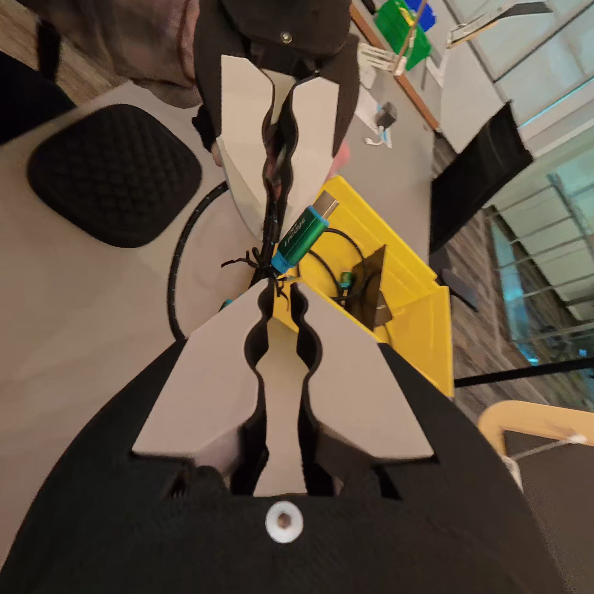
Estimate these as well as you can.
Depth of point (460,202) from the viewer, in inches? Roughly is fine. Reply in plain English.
The camera is separated from point (460,202) by 46 in.
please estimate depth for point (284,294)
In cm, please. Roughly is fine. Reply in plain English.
The range from the camera to point (284,294) is 36 cm.
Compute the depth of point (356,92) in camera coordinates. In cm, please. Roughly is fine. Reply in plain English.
The depth of point (356,92) is 18 cm.
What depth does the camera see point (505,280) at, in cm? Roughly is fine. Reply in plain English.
The range from the camera to point (505,280) is 395 cm.
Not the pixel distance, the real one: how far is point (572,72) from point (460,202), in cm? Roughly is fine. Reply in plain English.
Taking depth into account, point (572,72) and point (460,202) are 451 cm apart.
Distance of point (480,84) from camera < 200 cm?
no
